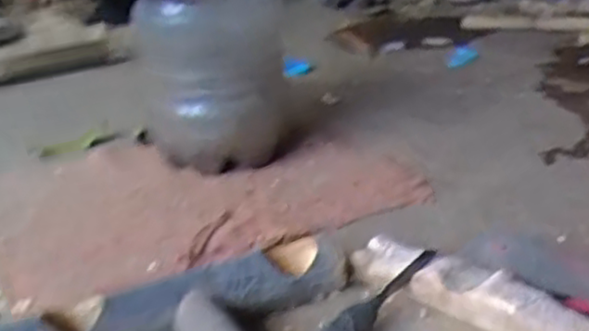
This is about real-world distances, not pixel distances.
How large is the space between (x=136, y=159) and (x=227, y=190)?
8.09 inches

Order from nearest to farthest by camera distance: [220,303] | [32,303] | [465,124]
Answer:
[220,303]
[32,303]
[465,124]

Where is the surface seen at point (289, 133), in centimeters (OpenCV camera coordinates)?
(-0.8, -5.1, 119.2)

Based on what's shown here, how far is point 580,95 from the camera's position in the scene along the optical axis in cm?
130.7

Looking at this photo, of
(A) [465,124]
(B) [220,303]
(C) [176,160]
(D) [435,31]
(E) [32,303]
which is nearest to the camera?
(B) [220,303]

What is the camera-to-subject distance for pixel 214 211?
3.364 ft

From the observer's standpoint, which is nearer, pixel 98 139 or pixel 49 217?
pixel 49 217

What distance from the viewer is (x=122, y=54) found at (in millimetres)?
1893

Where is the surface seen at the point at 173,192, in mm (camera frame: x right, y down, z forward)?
(-180, 40, 1092)

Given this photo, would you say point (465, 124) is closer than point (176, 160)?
No

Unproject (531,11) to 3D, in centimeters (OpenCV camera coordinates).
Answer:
(55.1, -35.8, 169.8)

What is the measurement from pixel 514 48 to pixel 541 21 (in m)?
0.165

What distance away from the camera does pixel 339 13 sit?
1.930m

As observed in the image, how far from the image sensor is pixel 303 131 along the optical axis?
3.993 ft

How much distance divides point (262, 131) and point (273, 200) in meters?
0.155

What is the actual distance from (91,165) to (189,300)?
0.488 meters

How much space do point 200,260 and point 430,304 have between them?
29.8 cm

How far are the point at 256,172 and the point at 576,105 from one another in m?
0.582

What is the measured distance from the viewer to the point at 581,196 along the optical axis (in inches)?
39.58

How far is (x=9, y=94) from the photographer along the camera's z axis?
1.644m

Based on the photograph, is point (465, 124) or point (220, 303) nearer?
point (220, 303)

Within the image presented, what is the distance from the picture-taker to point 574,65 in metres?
1.428

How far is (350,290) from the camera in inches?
33.39
